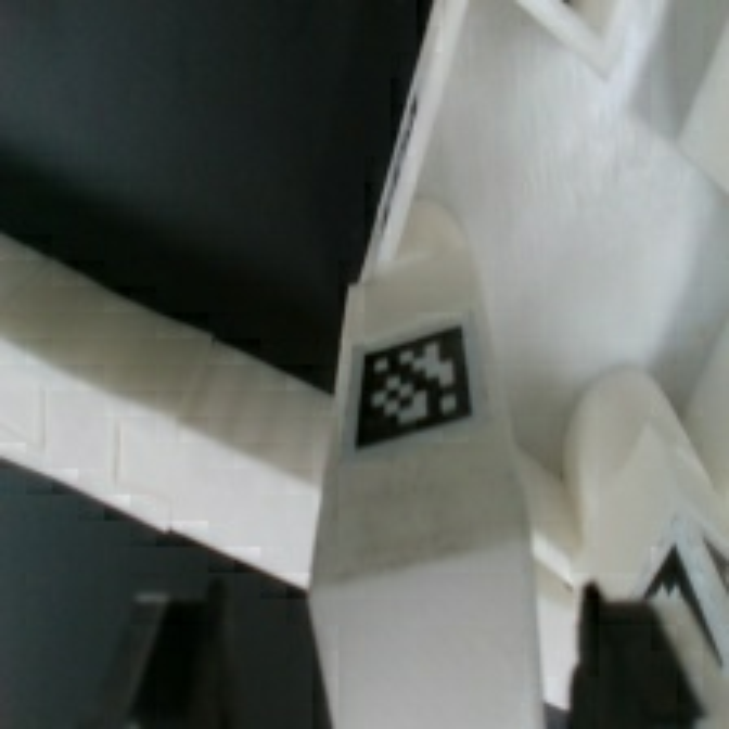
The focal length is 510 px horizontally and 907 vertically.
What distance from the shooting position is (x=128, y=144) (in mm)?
149

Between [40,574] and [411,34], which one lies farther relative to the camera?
[40,574]

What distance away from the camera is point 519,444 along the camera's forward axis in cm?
16.3

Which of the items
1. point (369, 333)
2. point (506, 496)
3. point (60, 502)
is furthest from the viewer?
point (60, 502)

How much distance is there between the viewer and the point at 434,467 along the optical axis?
0.257ft

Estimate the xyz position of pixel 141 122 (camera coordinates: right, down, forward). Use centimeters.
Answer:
(-6.5, -3.8, 14.7)

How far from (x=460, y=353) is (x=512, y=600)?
0.033 metres

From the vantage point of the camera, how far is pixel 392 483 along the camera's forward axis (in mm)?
79

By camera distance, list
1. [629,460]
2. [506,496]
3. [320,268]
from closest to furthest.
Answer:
1. [506,496]
2. [629,460]
3. [320,268]

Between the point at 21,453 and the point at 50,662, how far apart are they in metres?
0.087

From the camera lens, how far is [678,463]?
12.7cm

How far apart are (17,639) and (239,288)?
131 mm

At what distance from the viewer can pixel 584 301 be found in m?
0.149

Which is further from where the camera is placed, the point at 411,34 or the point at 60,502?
the point at 60,502

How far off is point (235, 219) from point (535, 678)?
11.3cm

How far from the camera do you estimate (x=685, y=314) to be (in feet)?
0.488

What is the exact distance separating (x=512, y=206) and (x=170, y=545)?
134 mm

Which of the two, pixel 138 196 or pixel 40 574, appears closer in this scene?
pixel 138 196

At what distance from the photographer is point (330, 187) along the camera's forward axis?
148 mm

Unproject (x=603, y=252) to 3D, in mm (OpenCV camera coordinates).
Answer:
(66, -17, 145)

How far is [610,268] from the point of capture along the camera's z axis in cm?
14.6

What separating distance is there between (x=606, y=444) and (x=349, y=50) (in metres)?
0.094

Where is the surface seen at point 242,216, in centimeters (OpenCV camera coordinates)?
(-3.8, -2.4, 15.3)
